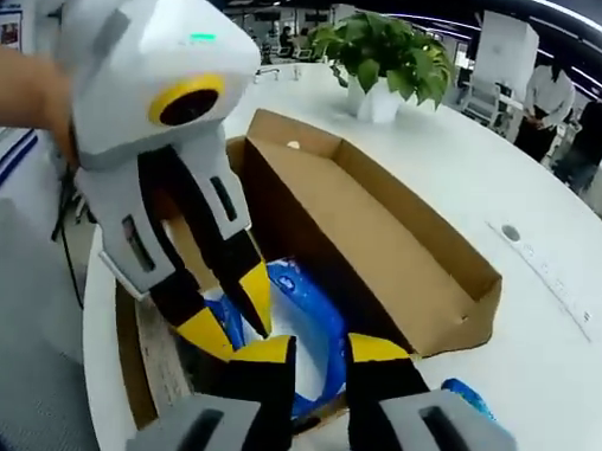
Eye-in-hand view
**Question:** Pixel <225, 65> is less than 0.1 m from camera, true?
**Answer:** Yes.

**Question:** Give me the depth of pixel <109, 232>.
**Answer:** From the viewpoint of this photo, pixel <109, 232> is 0.084 m away.

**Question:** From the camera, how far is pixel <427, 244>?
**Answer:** The camera sees pixel <427, 244> at a depth of 0.256 m.

